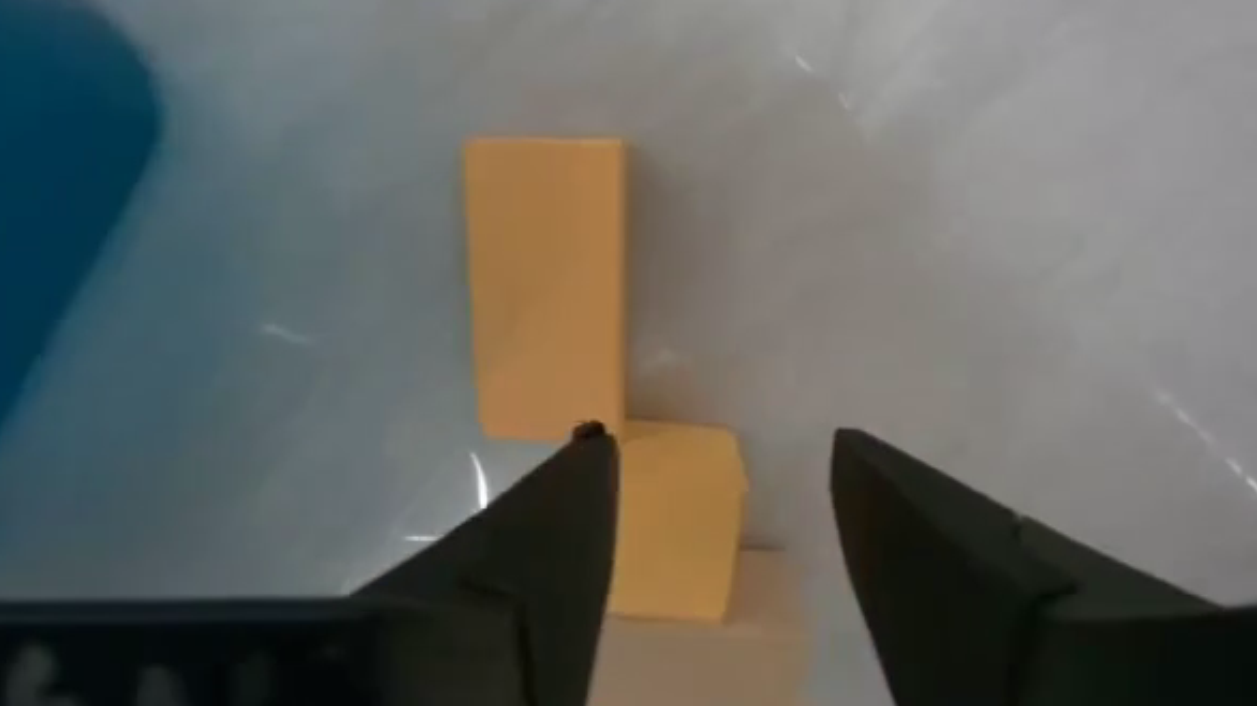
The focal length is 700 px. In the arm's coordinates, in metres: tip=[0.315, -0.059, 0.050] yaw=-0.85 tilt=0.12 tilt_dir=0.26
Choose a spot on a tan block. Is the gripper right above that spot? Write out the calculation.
Tan block: pixel (685, 486)
Where the gripper would land: (693, 348)
Error right in the picture ≈ -0.004 m
Error up in the picture ≈ -0.022 m
Picture right, in the arm's axes = (cos(yaw), sin(yaw)) = (cos(-0.85), sin(-0.85)) = (0.660, -0.751)
Picture up, in the arm's axes = (-sin(yaw), cos(yaw)) = (0.751, 0.660)
Move = error right × picture right + error up × picture up = -0.004 × (0.660, -0.751) + (-0.022) × (0.751, 0.660) = (-0.019, -0.012) m
New position = tip + move = (0.315, -0.059) + (-0.019, -0.012) = (0.296, -0.071) m
Distance to move = √((-0.019)² + (-0.012)²) = 0.022 m
Lined up (within 0.02 m)? 0.022 ≥ 0.02, so no
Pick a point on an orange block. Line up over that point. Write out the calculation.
Orange block: pixel (541, 185)
Where the gripper would land: (693, 348)
Error right in the picture ≈ -0.032 m
Error up in the picture ≈ 0.041 m
Picture right, in the arm's axes = (cos(yaw), sin(yaw)) = (cos(-0.85), sin(-0.85)) = (0.660, -0.751)
Picture up, in the arm's axes = (-sin(yaw), cos(yaw)) = (0.751, 0.660)
Move = error right × picture right + error up × picture up = -0.032 × (0.660, -0.751) + 0.041 × (0.751, 0.660) = (0.010, 0.051) m
New position = tip + move = (0.315, -0.059) + (0.010, 0.051) = (0.325, -0.008) m
Distance to move = √(0.010² + 0.051²) = 0.052 m
Already lined up (within 0.02 m)? 0.052 ≥ 0.02, so no
